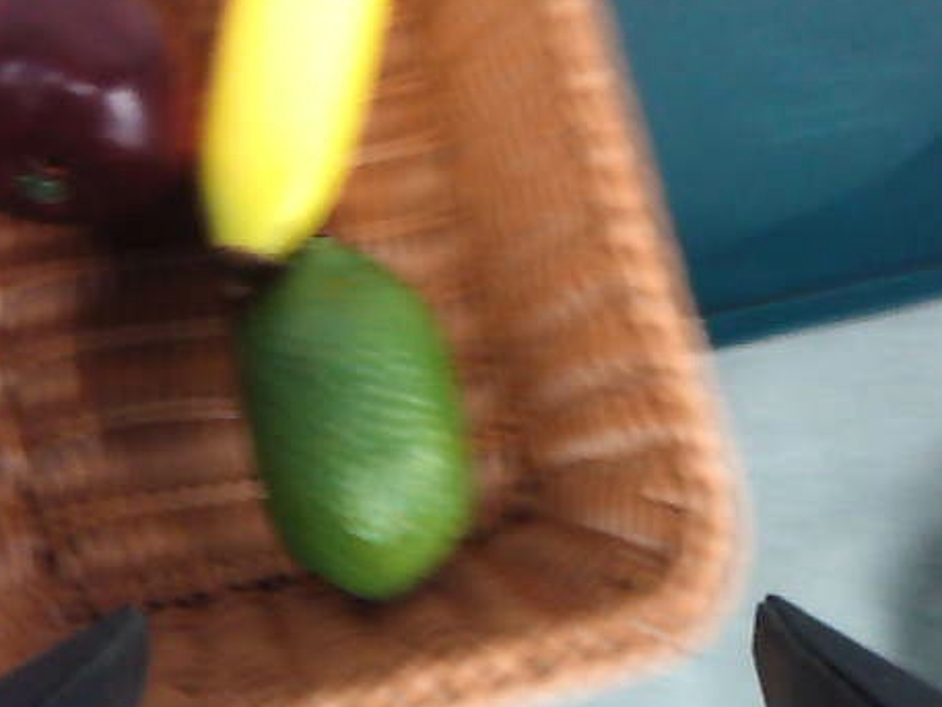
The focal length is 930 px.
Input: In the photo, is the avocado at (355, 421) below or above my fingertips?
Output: The avocado at (355, 421) appears above the fingertips in the photo.
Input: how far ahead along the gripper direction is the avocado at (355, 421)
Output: Close to 9.0 centimeters.
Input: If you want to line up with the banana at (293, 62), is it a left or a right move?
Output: Left!
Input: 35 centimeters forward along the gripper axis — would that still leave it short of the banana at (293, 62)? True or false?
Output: false
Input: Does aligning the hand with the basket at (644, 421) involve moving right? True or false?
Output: true
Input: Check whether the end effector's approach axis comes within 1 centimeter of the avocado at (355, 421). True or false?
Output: false
